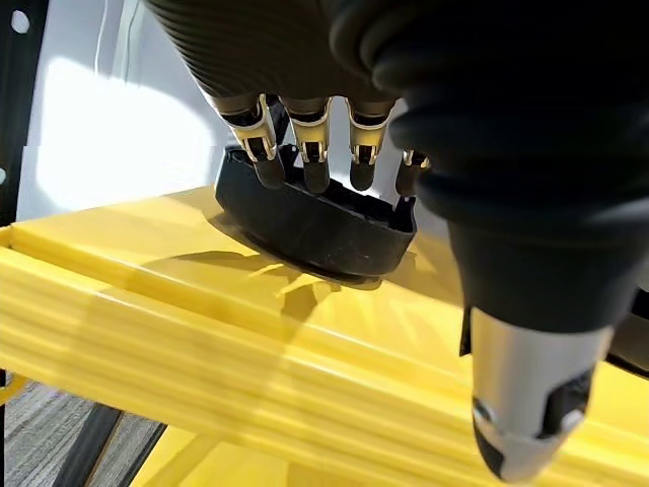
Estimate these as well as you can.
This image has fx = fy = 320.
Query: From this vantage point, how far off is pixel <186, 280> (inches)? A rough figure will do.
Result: roughly 5 in
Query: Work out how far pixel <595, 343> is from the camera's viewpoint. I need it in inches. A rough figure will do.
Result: roughly 2 in
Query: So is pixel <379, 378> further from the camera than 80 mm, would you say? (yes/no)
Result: yes
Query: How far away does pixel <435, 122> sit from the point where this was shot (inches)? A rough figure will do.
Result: roughly 2 in
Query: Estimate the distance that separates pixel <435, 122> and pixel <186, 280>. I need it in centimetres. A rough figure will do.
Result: roughly 11 cm
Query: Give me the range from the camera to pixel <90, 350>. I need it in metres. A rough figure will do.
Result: roughly 0.11 m
